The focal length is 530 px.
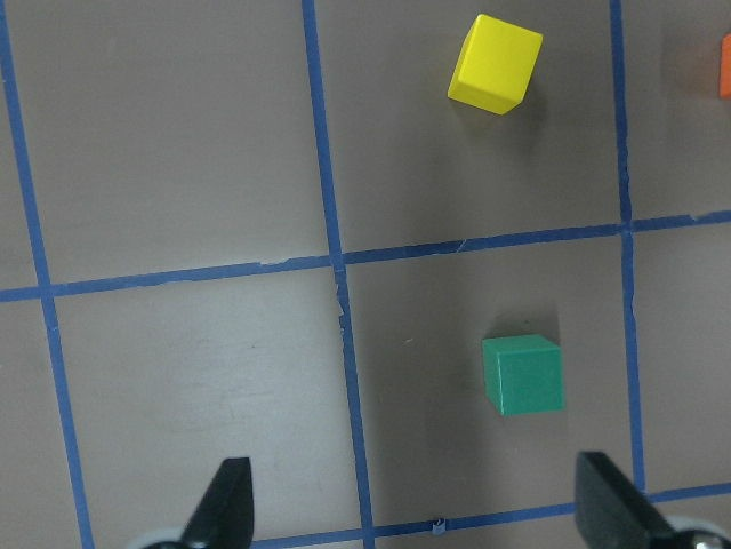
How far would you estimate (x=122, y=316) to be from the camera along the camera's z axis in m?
0.434

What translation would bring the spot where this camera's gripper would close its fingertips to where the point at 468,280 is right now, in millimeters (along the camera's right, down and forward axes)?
(71, -54, 279)

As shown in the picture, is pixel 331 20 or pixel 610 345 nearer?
pixel 331 20

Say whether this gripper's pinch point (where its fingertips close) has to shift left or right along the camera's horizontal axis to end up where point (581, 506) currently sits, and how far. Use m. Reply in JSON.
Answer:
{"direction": "right", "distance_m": 0.044}

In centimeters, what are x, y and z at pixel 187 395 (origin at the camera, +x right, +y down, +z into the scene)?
(-15.1, 9.9, 44.3)

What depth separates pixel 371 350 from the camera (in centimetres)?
44.3

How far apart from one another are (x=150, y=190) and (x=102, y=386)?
0.548 ft

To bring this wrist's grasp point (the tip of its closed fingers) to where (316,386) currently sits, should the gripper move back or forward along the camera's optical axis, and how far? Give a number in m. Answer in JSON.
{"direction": "forward", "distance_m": 0.285}

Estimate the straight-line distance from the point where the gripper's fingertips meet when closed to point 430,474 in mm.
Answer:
318

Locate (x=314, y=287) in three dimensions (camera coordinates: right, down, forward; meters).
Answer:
(-0.044, 0.009, 0.436)

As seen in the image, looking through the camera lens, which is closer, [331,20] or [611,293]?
[331,20]

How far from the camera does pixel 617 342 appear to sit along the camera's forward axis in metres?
0.449

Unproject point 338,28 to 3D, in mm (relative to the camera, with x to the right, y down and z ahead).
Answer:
(-23, -195, 416)

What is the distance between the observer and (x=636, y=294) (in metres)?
0.445

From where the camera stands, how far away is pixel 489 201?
1.423ft

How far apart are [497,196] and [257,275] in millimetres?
207

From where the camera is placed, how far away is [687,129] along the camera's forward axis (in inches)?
17.04

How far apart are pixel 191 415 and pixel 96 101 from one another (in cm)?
26.4

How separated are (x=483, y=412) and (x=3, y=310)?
0.406 metres

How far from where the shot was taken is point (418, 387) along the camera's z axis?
0.447m

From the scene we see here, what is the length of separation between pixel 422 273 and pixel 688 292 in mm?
226

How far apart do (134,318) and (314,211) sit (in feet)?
0.566

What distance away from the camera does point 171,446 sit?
447 mm

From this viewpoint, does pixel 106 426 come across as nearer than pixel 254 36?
No

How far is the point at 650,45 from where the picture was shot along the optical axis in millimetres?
425
